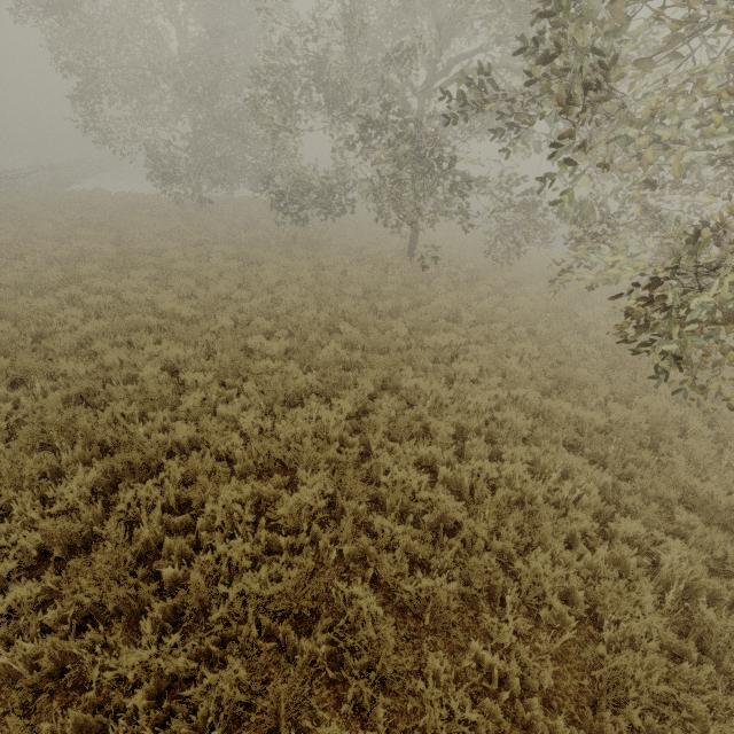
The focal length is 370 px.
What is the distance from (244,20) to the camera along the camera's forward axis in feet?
70.0

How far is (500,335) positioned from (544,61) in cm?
687

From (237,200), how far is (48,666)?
99.1ft

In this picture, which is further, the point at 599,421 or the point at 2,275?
the point at 2,275

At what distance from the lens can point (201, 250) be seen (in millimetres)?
14859

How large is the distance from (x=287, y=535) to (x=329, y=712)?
1.89 metres

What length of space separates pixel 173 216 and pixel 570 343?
819 inches

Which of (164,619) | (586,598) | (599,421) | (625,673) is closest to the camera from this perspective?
(625,673)

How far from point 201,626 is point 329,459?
2.57 metres

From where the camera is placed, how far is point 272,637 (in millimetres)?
3779

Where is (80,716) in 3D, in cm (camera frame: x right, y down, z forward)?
(-227, 277, 291)

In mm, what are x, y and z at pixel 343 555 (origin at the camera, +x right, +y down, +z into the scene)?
(-295, 2370, 4609)

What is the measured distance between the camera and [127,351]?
725cm

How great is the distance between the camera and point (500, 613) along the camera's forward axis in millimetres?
4141

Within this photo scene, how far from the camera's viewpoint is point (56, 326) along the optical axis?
29.0 feet

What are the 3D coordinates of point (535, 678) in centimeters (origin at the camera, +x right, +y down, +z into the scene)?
(166, 308, 363)

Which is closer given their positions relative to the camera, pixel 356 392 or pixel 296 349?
pixel 356 392

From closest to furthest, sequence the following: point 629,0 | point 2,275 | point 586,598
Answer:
point 586,598
point 629,0
point 2,275

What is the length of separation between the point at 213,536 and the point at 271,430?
2.31 meters

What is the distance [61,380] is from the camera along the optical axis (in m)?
6.84

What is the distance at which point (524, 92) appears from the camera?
19.9 feet

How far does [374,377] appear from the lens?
7.34 metres
